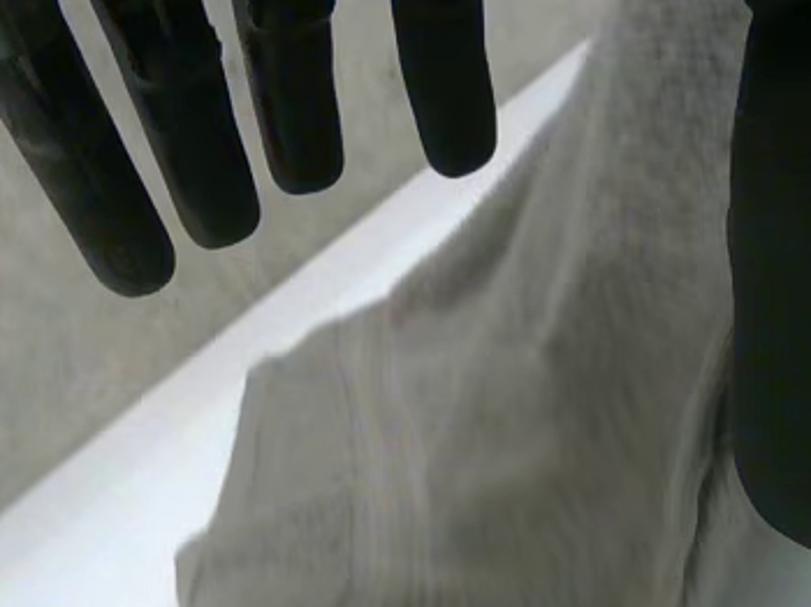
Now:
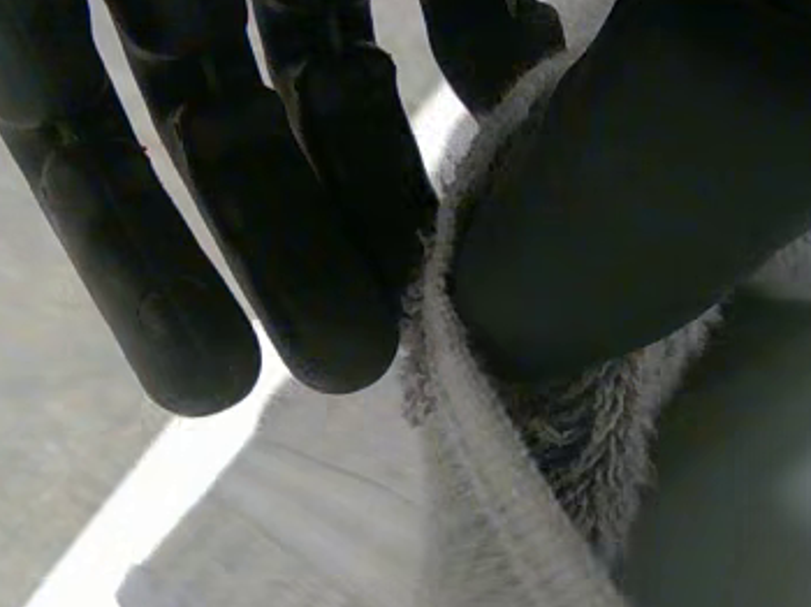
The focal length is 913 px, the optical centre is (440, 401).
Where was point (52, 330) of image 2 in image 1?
out of view
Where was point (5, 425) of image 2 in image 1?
out of view
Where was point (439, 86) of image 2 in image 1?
hidden
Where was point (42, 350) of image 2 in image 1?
out of view
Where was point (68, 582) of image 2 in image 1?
out of view
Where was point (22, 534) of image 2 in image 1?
out of view
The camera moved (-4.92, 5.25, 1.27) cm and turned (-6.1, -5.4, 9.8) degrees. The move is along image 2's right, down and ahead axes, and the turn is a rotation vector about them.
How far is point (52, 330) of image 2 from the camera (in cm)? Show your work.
Match in image 1: out of view, so can't triangulate
Estimated depth ≈ 62.8 cm
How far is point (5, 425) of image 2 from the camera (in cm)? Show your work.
Match in image 1: out of view, so can't triangulate
Estimated depth ≈ 62.3 cm
